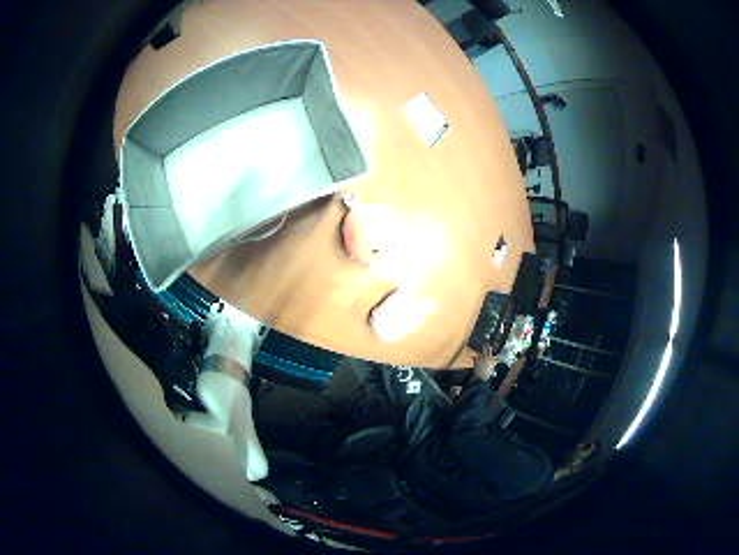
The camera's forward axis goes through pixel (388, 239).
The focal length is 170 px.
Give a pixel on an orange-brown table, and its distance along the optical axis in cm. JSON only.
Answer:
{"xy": [439, 209], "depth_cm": 54.2}

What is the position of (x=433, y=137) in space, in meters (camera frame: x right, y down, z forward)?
(0.139, -0.320, 0.499)

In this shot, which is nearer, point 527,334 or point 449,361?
point 449,361

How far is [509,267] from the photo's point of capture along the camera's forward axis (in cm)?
101.9

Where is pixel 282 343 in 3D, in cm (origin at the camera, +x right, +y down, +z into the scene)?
(-27.4, 27.2, 35.2)

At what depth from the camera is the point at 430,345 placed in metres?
0.614

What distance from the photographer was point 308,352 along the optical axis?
15.29 inches

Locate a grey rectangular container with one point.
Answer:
(232, 144)

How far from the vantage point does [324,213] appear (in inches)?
13.68

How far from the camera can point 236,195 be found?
241mm

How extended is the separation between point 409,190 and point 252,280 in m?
0.433

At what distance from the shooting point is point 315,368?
0.392 metres

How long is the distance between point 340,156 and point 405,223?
25.9 cm

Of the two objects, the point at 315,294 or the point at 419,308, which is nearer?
the point at 315,294

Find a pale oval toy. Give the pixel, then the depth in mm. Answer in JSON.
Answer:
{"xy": [393, 313], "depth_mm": 384}

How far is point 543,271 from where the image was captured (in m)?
2.783

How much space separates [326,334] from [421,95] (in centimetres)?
75.0

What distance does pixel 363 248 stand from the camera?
31.3 cm

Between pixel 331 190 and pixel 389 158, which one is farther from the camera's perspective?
pixel 389 158

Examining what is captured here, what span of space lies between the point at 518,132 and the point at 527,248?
204.0 cm

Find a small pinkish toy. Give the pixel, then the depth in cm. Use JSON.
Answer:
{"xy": [349, 232], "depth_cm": 31.0}
